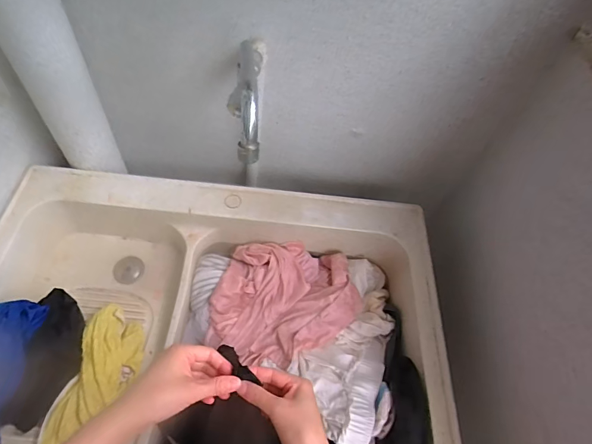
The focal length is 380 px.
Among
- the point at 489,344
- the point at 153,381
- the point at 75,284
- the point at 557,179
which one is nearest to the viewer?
the point at 153,381

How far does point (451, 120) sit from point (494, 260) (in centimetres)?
27.9

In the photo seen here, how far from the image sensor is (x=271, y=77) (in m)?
0.701

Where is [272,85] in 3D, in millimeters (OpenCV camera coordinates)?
(-46, -255, 715)

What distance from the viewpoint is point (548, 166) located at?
2.032 ft

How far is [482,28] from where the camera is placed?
617 mm

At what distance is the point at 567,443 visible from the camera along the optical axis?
0.516 meters

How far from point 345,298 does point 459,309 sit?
0.752 ft

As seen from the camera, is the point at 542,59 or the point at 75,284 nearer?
the point at 542,59

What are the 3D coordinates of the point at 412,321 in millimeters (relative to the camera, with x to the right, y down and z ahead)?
(214, 185, 734)

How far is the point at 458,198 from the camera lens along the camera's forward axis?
0.876m

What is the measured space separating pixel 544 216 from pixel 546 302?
5.04 inches

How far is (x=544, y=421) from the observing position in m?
0.555

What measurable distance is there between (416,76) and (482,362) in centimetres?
51.7

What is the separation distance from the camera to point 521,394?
1.983 feet

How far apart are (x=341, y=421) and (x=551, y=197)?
0.475 metres

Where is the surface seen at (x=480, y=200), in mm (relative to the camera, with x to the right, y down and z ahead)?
(362, -42, 790)

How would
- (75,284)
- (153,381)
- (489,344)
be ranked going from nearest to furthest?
(153,381), (489,344), (75,284)

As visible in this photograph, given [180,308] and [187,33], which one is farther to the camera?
[180,308]

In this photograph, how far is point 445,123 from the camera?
0.786 meters

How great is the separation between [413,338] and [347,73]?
0.494 m

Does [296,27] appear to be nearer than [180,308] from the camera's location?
Yes

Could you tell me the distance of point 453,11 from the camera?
60.1 cm
